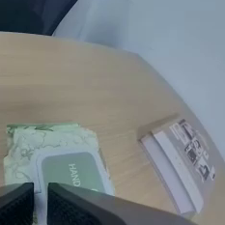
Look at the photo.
Of the two, pixel (x=85, y=89) and the wet wipes pack at (x=57, y=160), the one nearest the camera is the wet wipes pack at (x=57, y=160).
Of pixel (x=50, y=70) and the rounded grey-green lid at (x=73, y=170), the lower depth value goes to the rounded grey-green lid at (x=73, y=170).
Relative to the camera, pixel (x=119, y=165) sits at a depth of 24.1 centimeters.
